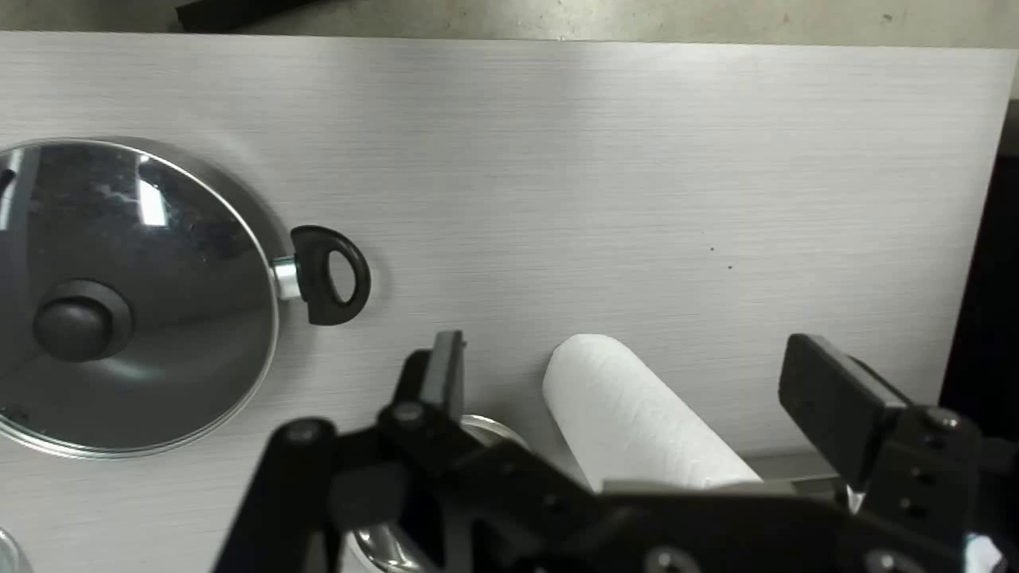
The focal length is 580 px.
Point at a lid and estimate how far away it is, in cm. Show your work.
Pixel: (139, 297)
Edge pixels: (138, 149), (138, 453)
Size in the image = 453 - 149 = 304 px
Physical size: about 23.5 cm
Depth = focal length * physical size / size in the image = 580 * 23.5 / 304 = 44.8 cm
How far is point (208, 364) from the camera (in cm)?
44.7
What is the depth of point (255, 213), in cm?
48.0
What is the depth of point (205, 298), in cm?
43.1
